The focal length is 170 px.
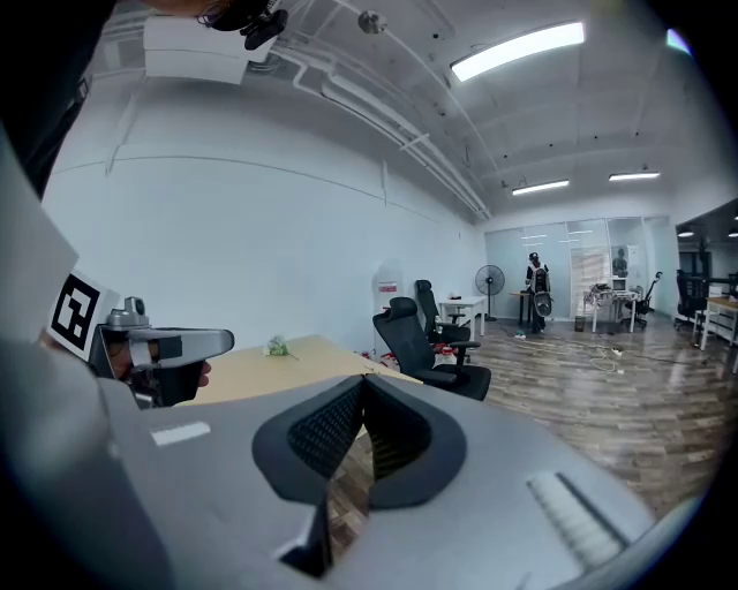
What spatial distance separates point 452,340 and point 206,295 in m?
2.365

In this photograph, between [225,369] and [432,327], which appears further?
[432,327]

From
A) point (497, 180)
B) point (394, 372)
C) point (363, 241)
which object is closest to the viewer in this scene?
point (394, 372)

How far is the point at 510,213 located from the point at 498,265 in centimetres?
145.0

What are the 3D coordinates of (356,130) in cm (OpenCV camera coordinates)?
(-7.2, -201.0, 172.3)

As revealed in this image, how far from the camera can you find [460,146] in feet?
8.522

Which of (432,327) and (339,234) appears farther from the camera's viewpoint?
(432,327)

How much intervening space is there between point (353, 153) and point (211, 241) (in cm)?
171.3

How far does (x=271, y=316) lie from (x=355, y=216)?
124.2 centimetres

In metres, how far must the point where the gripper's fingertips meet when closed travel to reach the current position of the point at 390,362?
1.421

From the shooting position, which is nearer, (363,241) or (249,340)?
(249,340)

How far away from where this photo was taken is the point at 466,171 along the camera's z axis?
292.2 cm

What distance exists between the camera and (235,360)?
88.1 centimetres

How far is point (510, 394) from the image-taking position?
1304mm

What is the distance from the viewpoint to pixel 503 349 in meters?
2.278

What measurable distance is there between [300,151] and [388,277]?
146.9 cm

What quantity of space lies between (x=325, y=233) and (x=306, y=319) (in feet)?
2.519

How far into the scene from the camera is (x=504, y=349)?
7.404 ft

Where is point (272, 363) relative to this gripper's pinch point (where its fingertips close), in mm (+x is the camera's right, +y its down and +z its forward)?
(-494, 351, 764)

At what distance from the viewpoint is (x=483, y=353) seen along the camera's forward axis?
7.539 feet

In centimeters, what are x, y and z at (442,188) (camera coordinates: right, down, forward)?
(167.0, -216.6, 317.2)

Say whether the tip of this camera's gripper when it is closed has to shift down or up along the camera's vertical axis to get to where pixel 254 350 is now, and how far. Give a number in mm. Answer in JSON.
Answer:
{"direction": "down", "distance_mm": 352}

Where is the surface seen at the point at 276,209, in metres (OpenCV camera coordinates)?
(-0.670, -0.637, 1.199)

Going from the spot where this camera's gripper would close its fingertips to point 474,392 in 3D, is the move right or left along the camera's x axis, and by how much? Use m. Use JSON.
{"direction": "right", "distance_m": 0.707}

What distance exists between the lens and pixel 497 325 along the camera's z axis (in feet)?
11.262

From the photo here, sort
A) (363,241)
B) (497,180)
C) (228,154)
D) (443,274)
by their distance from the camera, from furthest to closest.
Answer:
(497,180), (443,274), (363,241), (228,154)

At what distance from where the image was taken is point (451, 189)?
2.650 meters
